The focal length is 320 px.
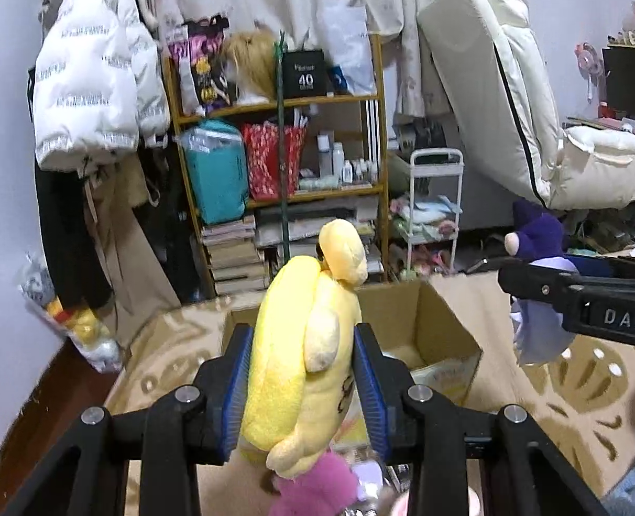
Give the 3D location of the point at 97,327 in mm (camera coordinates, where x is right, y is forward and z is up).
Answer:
(-734, 884, -240)

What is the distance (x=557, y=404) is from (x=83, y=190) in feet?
3.800

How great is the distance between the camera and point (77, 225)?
0.748 m

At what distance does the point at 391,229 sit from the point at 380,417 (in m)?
1.145

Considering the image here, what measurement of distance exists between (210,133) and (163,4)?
60.5 centimetres

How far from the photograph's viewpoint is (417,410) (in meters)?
0.071

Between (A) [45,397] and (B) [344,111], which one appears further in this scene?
(B) [344,111]

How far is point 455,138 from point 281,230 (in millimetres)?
864

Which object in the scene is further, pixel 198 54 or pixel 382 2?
pixel 382 2

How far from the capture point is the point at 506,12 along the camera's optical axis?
22.14 inches

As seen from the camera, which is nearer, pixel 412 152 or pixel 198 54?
pixel 198 54

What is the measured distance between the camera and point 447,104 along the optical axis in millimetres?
1123

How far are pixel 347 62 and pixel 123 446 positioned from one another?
3.637ft

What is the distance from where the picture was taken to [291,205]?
1.137 metres

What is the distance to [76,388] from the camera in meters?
0.873

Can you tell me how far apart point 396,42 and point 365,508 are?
138.5 cm

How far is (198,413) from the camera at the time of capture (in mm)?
71

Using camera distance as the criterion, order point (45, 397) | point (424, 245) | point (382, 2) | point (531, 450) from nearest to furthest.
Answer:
point (531, 450) < point (45, 397) < point (382, 2) < point (424, 245)

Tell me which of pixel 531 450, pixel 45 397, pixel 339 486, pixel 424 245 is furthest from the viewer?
pixel 424 245

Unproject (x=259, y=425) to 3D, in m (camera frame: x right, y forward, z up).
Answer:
(-0.020, 0.102, -0.059)

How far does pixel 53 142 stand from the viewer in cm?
47.6

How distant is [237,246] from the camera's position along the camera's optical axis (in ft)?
3.621

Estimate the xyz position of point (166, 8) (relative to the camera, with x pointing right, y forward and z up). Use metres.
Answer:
(-0.546, 0.828, 0.922)
